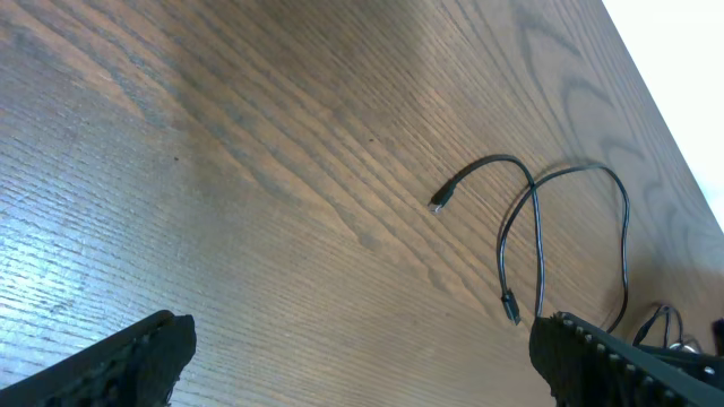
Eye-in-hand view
**Question:** How far are the fingers' ends from the small plug at (509,299)?
**Answer:** 33.5 cm.

